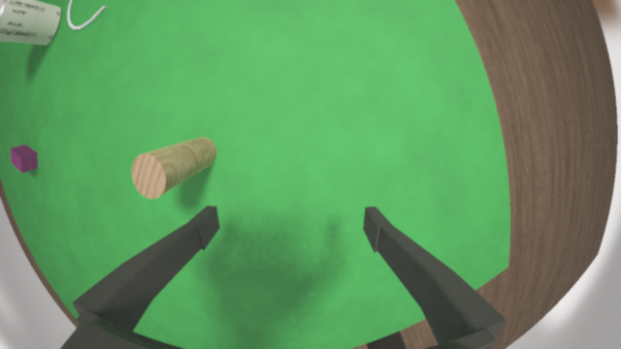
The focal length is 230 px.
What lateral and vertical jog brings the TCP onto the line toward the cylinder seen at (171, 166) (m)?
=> Left: 0.074 meters / up: 0.033 meters
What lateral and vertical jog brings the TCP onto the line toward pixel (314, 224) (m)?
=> Right: 0.018 meters / down: 0.044 meters
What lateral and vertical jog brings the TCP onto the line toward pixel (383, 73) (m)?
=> Right: 0.079 meters / up: 0.101 meters
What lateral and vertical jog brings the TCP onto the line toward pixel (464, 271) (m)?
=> Right: 0.226 meters / down: 0.133 meters
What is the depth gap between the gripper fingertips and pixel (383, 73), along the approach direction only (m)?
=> Around 0.077 meters
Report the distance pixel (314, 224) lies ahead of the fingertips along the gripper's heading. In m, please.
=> Around 0.078 meters
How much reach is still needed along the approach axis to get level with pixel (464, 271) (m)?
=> Around 0.078 meters
